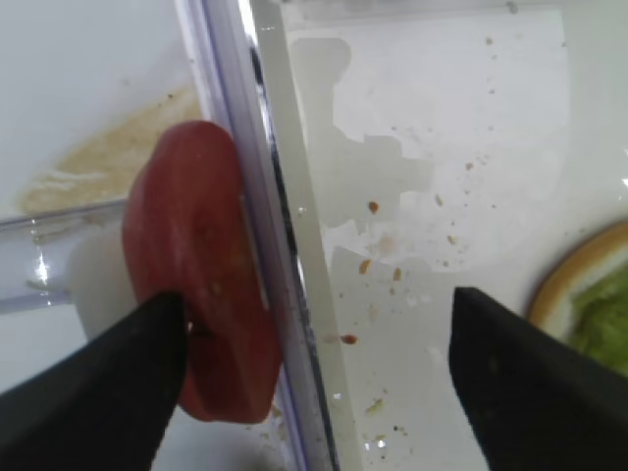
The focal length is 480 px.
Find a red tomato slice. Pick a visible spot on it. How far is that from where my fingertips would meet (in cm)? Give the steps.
Where the fingertips would meet: pixel (319, 324), depth ≈ 12.1 cm
Red tomato slice: pixel (183, 233), depth ≈ 11.6 cm
Forward = object depth - fingertip depth = 11.6 - 12.1 = -0.5 cm
Right of the fingertips ≈ -3.2 cm
Down from the fingertips ≈ -2.3 cm
Distance = √(forward² + right² + down²) = √((-0.5)² + (-3.2)² + (-2.3)²) = 4.0 cm
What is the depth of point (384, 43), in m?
0.160
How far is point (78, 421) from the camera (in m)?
0.070
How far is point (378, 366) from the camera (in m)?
0.195
